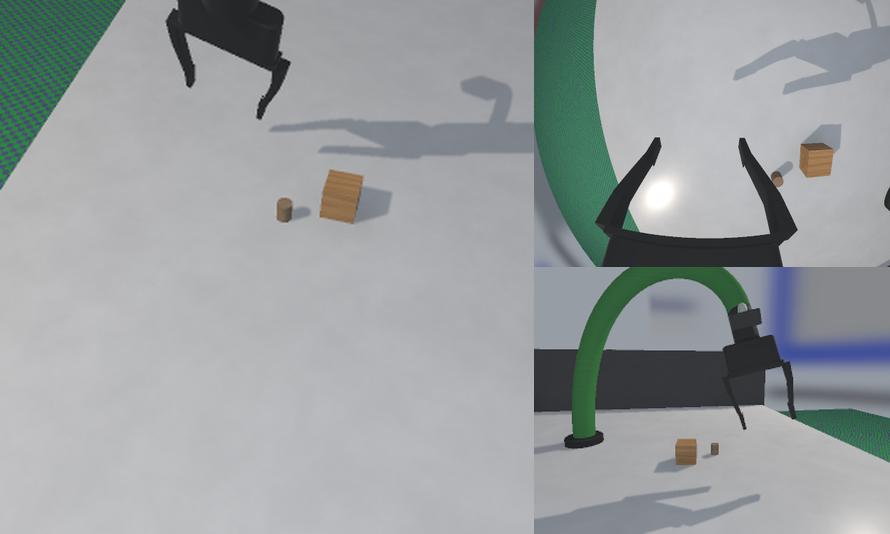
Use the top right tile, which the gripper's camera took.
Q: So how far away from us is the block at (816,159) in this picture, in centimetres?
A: Somewhere near 19.8 cm.
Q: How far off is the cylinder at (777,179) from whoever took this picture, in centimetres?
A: It's 23.4 cm away.
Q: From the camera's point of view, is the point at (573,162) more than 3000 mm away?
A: no
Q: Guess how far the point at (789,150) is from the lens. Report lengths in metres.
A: Roughly 0.245 m.
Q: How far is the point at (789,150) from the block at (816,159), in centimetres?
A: That's roughly 5.3 cm.
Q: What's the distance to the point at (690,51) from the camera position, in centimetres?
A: 25.2 cm or so.
